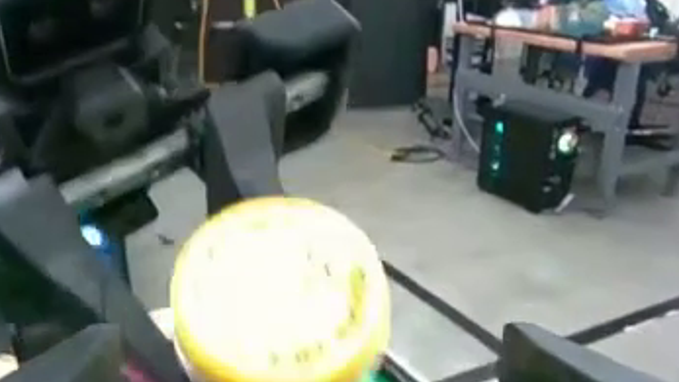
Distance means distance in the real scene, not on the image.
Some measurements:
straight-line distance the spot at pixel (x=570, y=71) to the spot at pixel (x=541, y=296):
152.9 cm
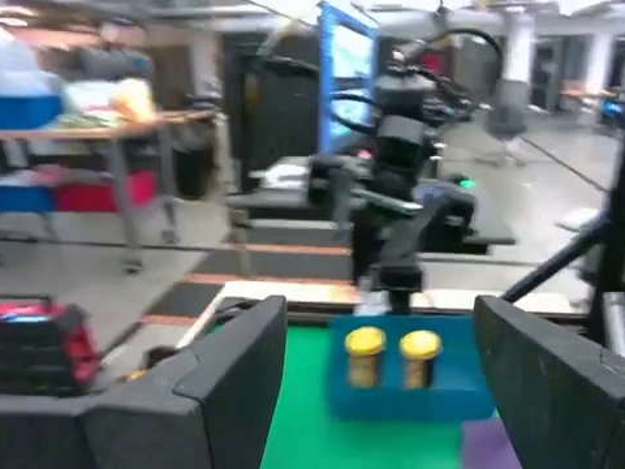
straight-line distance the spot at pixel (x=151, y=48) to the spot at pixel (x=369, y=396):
490.9 cm
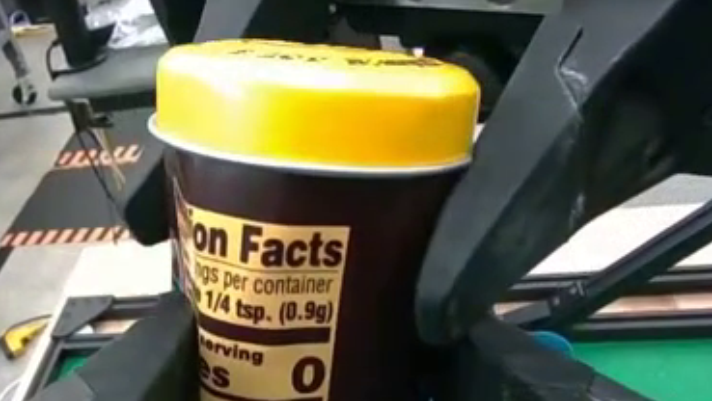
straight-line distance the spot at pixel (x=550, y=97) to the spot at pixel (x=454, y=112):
1.9 cm
